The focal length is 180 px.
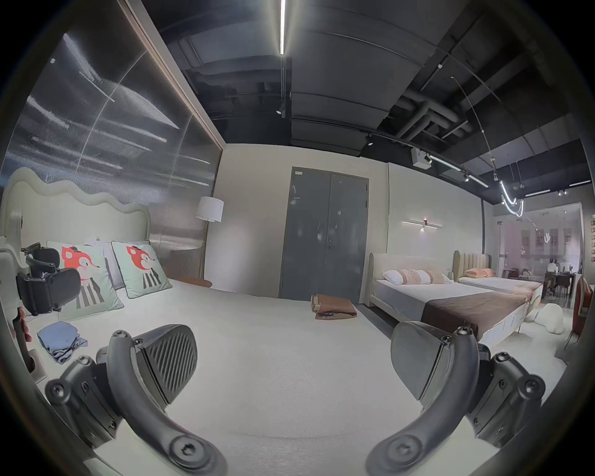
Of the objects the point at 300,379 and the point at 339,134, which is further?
the point at 339,134

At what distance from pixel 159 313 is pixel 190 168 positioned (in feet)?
6.945

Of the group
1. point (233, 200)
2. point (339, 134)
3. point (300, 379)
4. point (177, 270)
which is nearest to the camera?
point (300, 379)

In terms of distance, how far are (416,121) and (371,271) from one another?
116.74 inches

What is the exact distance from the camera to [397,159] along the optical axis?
3134mm

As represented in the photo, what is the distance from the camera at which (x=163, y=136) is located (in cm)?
135.8

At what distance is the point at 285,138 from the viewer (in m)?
3.004

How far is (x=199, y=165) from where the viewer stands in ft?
7.550

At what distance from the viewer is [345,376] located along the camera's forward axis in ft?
1.549

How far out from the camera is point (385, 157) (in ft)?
10.264

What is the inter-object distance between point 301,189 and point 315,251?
1.097 meters

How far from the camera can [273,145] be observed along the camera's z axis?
3013mm

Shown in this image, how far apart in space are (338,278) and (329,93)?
2.825m

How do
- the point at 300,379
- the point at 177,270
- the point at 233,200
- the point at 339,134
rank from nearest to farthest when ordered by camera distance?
1. the point at 300,379
2. the point at 177,270
3. the point at 339,134
4. the point at 233,200

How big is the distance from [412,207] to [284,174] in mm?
2643

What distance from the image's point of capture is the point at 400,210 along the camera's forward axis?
3.067m

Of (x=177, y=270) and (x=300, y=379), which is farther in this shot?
(x=177, y=270)

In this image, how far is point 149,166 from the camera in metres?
1.275

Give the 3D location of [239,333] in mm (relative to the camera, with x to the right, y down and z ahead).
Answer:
(-266, 434, 705)

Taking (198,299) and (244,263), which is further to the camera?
(244,263)

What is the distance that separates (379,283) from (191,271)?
2.978m

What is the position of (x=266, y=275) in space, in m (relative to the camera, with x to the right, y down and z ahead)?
(-0.518, 0.615, 2.911)

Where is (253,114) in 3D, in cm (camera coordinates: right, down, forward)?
(-90.9, -259.2, 301.3)
